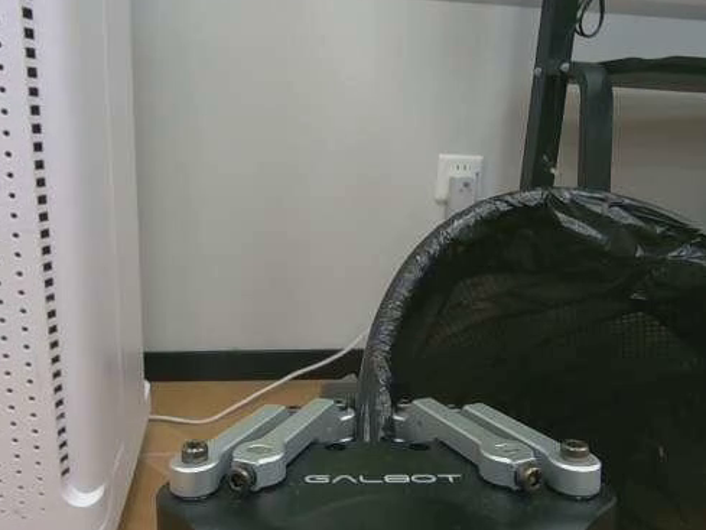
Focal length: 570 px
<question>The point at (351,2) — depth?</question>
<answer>93.8 centimetres.</answer>
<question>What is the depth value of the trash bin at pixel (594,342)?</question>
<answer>27.9 centimetres.</answer>
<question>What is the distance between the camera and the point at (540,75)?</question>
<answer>89.0 centimetres.</answer>
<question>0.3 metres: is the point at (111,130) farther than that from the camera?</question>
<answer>Yes.</answer>
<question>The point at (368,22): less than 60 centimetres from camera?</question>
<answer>No.</answer>
